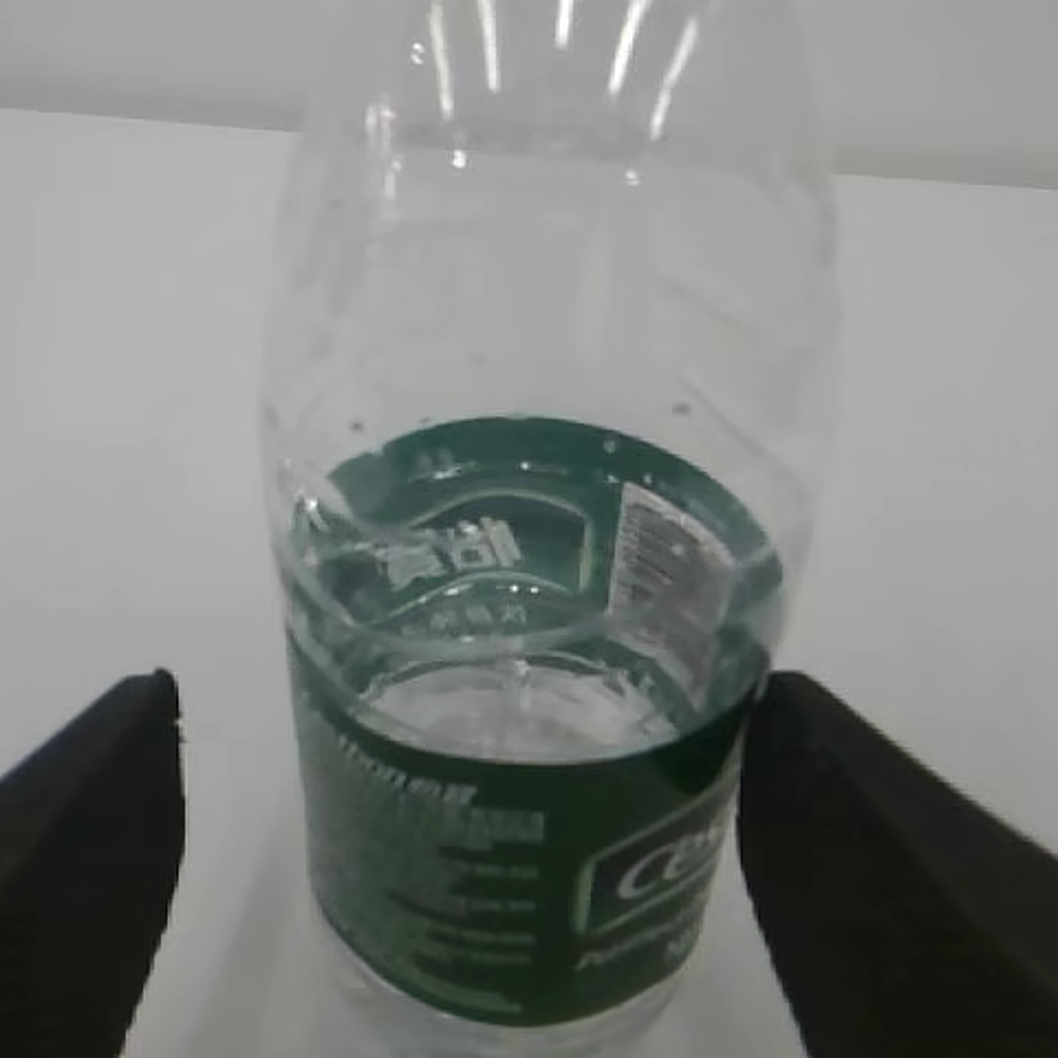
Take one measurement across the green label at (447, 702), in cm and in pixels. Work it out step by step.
True size ≈ 5.2 cm
Opposite edges: (291, 665), (734, 772)
Size in the image = sqrt((734 - 291)^2 + (772 - 665)^2) = 456 px
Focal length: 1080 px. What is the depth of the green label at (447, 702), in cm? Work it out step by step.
Depth = focal length * true size / size in the image = 1080 * 5.2 / 456 = 12.3 cm
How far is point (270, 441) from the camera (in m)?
0.277
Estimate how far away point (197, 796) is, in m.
0.197
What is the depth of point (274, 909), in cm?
18.1
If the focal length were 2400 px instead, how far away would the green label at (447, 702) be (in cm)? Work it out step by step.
Depth = focal length * true size / size in the image = 2400 * 5.2 / 456 = 27.4 cm
